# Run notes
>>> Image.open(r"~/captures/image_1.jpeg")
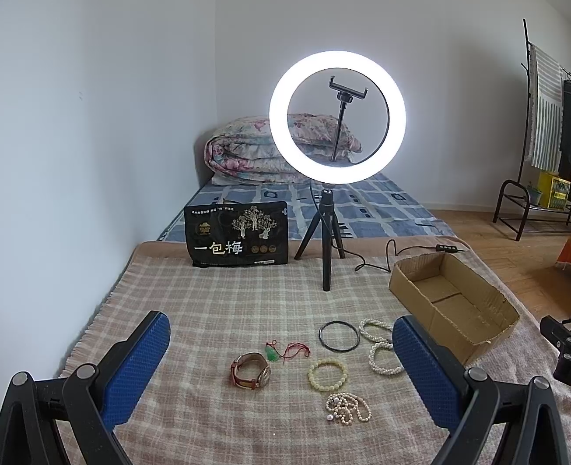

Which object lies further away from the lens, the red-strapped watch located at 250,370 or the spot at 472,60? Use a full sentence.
Comparing the spot at 472,60 and the red-strapped watch located at 250,370, the more distant object is the spot at 472,60.
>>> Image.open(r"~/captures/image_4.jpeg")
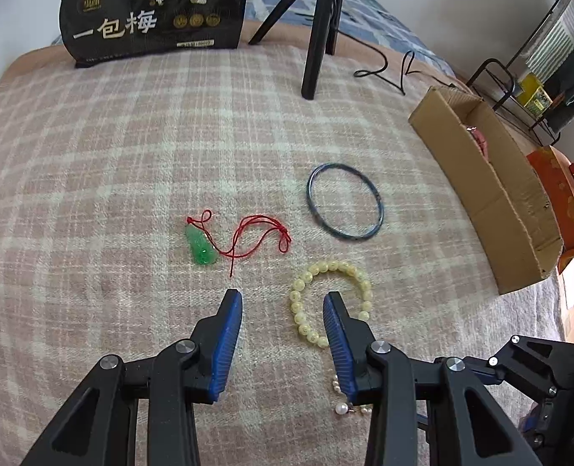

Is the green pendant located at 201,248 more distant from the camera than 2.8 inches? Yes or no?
yes
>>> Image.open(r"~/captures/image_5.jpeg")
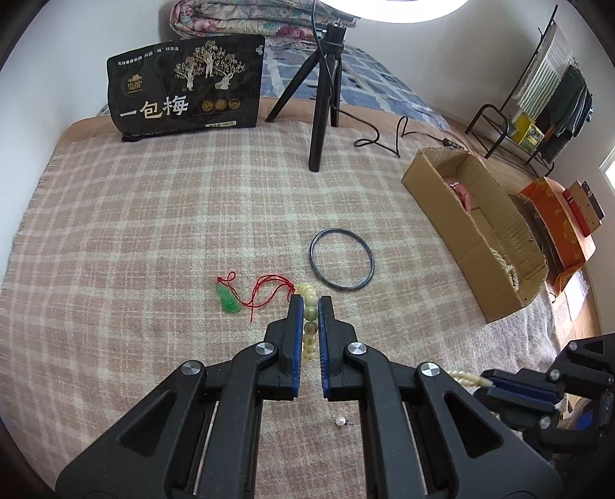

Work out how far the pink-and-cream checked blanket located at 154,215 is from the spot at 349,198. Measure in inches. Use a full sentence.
In the real scene, the pink-and-cream checked blanket located at 154,215 and the spot at 349,198 are separated by 9.0 inches, point to point.
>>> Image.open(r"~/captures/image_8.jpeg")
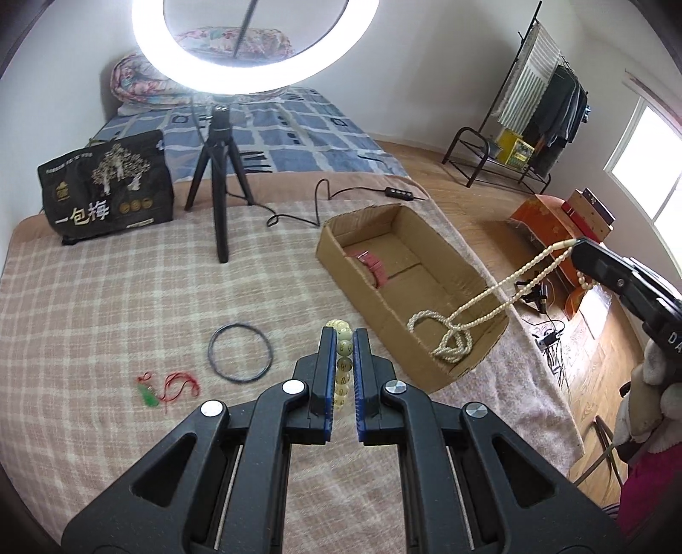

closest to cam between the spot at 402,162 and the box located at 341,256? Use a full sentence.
Of the spot at 402,162 and the box located at 341,256, nearest the camera position is the box located at 341,256.
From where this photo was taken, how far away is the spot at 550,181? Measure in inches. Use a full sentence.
The picture puts the spot at 550,181 at a depth of 84.4 inches.
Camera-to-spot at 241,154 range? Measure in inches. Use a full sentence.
The camera is separated from the spot at 241,154 by 21.7 inches.
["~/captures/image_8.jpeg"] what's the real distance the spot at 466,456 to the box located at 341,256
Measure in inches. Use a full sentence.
Measured point to point, the spot at 466,456 and the box located at 341,256 are 10.7 inches apart.
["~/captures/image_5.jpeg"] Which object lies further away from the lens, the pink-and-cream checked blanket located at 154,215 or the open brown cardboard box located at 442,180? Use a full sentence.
Checking the pink-and-cream checked blanket located at 154,215 against the open brown cardboard box located at 442,180, the farther from the camera turns out to be the open brown cardboard box.
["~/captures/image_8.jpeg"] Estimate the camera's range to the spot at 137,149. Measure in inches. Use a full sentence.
Judging by eye, the spot at 137,149 is 9.7 inches from the camera.
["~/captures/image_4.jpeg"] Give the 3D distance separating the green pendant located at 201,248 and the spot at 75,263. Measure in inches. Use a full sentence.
Between the green pendant located at 201,248 and the spot at 75,263, the distance is 3.7 inches.
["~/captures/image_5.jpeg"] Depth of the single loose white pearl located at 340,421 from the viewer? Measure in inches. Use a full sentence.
Relative to the camera, the single loose white pearl located at 340,421 sits at a depth of 6.0 inches.
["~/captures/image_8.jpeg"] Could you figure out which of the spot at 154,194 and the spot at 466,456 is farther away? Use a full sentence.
Between the spot at 154,194 and the spot at 466,456, the object deeper in the scene is the spot at 154,194.
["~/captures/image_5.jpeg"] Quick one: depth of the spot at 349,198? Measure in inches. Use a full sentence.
The depth of the spot at 349,198 is 11.2 inches.
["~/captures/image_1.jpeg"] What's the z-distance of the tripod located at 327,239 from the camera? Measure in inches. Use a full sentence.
The tripod located at 327,239 sits 21.9 inches from the camera.
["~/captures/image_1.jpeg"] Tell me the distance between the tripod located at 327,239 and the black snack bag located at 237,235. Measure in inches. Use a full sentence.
A straight line from the tripod located at 327,239 to the black snack bag located at 237,235 would be 7.8 inches long.
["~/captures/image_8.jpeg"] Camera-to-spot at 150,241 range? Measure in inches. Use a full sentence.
The camera sees the spot at 150,241 at a depth of 12.2 inches.
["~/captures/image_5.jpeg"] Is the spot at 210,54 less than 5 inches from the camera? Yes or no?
no
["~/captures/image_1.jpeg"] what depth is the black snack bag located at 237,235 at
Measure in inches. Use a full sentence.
The distance between the lens and the black snack bag located at 237,235 is 23.6 inches.
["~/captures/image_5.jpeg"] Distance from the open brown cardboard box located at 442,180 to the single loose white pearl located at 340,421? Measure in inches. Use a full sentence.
A straight line from the single loose white pearl located at 340,421 to the open brown cardboard box located at 442,180 would be 11.2 inches long.
